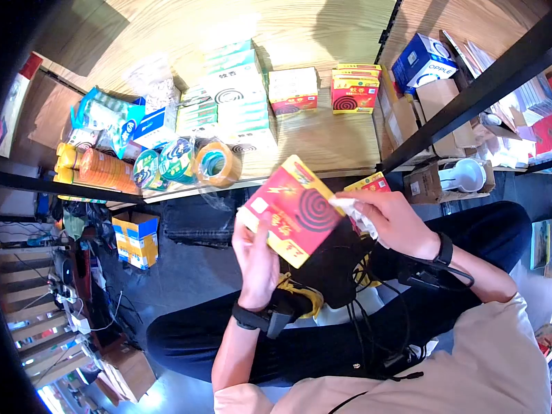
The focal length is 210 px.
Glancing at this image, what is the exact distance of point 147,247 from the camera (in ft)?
2.521

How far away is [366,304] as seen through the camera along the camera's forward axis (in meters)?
0.590

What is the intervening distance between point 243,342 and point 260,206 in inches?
9.12

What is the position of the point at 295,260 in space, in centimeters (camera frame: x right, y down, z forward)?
(3.1, 8.6, 33.7)

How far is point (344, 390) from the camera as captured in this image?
28.1 cm

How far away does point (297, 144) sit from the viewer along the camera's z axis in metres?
0.641

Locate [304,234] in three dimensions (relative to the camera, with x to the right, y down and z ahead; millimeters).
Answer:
(45, 45, 341)

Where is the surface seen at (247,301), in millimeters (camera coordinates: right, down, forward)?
(-48, 143, 301)

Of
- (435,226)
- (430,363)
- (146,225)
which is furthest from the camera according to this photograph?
(146,225)

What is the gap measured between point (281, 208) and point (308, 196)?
0.047 m

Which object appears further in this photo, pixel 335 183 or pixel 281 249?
pixel 335 183

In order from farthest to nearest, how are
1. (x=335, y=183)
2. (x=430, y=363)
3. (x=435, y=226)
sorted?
(x=335, y=183) → (x=435, y=226) → (x=430, y=363)

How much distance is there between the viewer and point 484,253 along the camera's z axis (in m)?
0.229

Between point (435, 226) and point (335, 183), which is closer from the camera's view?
point (435, 226)

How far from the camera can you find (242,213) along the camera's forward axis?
12.93 inches

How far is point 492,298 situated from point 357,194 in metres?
0.307

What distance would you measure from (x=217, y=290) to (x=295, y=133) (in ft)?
2.159

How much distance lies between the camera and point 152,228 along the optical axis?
795 mm

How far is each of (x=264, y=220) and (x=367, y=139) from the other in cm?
46.9

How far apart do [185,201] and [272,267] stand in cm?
62.7

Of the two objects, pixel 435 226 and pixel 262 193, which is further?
pixel 435 226

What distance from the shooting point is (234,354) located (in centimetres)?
29.8

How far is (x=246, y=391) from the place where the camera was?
27.6 cm
